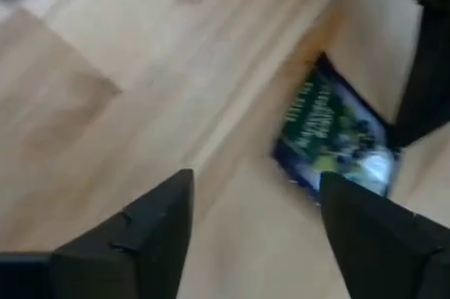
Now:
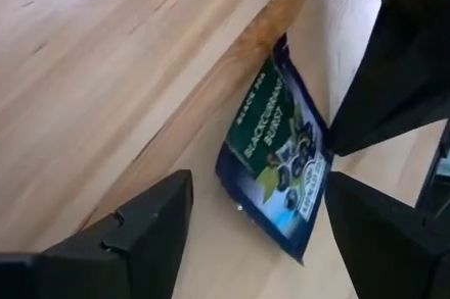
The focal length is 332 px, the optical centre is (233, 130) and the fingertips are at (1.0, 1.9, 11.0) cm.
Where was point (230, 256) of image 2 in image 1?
[287, 224]
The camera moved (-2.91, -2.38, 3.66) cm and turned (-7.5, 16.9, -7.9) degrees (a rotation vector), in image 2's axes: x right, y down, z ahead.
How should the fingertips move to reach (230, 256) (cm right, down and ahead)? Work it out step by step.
Match in image 1: (287, 224)
Lens distortion: small
With the camera's turn undone = (287, 224) rotated by (7.5, -16.9, 7.9) degrees = (178, 178)
Shift in y = 178 - 256 = -78 px
Pixels from centre = 178 - 130 = 48 px
Depth = (focal length * move down - pixels from centre * move ahead) / shift = (332 * (-2.38) - 48 * 3.66) / (-78) = (-790.16 - 175.68) / (-78) = -965.84 / (-78) = 12.4 cm
Right of the camera = (x - centre x) * depth / focal length = (230 - 233) * 12.4 / 332 = -0.1 cm
Down from the camera = (y - centre y) * depth / focal length = (256 - 130) * 12.4 / 332 = 4.7 cm
Offset = (right, down, depth) - fingertips = (-0.1, 4.7, 12.4) - (1.0, 1.9, 11.0) = (-1.1, 2.8, 1.4) cm
Would closing now pinch that exact spot? no
